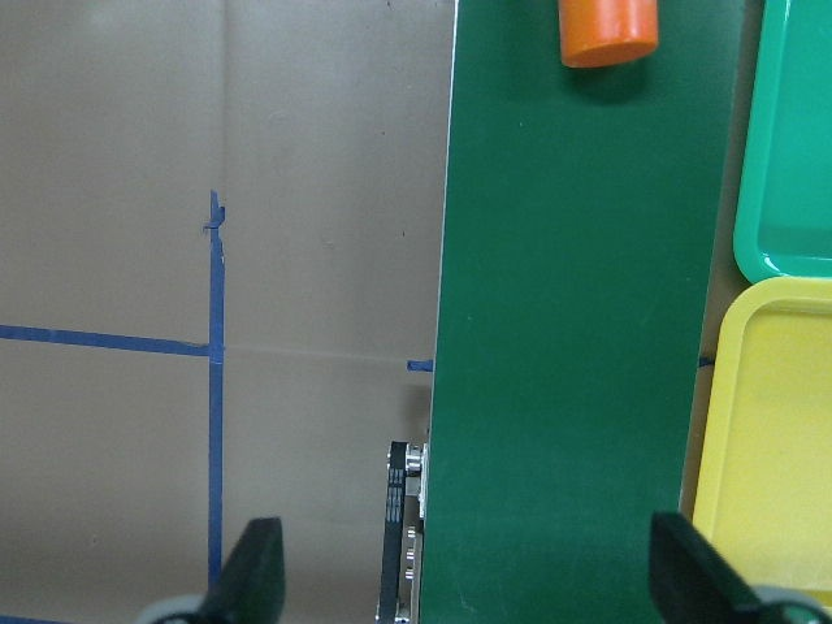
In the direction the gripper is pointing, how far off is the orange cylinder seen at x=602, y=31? Estimated 5.7 in.
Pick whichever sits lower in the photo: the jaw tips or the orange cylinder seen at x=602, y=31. The jaw tips are lower in the photo.
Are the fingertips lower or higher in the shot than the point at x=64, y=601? In the shot, the fingertips appear higher than the point at x=64, y=601.
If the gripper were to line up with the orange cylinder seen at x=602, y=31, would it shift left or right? Hmm, right.
